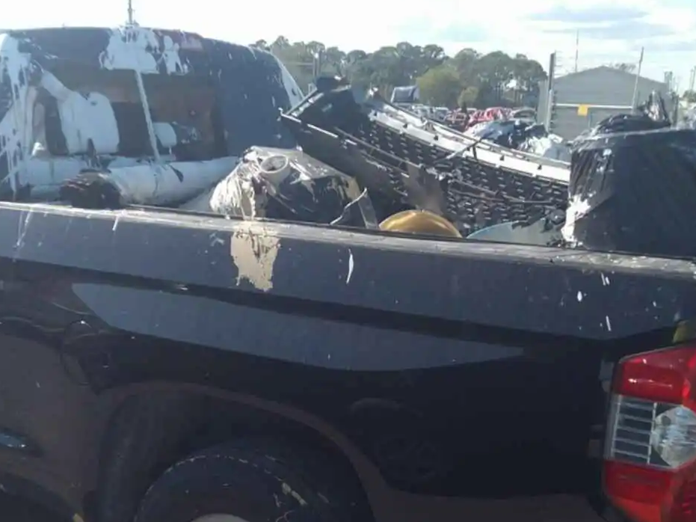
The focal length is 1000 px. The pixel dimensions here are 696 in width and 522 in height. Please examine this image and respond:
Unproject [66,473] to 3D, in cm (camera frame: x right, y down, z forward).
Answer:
(-91, 69, 316)

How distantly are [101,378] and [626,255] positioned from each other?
61.2 inches

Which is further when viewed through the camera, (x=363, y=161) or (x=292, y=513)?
(x=363, y=161)

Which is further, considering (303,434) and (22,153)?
(22,153)

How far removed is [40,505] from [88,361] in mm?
752

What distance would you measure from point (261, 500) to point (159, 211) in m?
0.98

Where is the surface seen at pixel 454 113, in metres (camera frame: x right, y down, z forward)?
(2.90, -4.02, 28.57)

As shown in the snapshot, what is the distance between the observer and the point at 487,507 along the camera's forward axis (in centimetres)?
232

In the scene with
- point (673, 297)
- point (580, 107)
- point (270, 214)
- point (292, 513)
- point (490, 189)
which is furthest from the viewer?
point (580, 107)

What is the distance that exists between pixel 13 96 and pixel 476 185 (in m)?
1.89

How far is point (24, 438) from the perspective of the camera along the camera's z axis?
128 inches

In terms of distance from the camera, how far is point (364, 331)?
8.10 feet

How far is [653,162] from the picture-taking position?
2749 mm

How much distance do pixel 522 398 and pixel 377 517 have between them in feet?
1.74

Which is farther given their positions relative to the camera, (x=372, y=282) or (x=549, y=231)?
(x=549, y=231)

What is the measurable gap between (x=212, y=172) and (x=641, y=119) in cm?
170

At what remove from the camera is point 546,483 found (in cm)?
224

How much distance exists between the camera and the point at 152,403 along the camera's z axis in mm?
2983

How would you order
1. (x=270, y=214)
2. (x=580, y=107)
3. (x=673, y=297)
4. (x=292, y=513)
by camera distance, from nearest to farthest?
(x=673, y=297)
(x=292, y=513)
(x=270, y=214)
(x=580, y=107)

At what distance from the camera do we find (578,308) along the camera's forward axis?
7.25ft

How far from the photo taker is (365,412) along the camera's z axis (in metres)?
2.46

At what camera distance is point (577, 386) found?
219 cm

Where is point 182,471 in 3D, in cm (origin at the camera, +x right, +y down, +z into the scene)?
(-47, 60, 280)
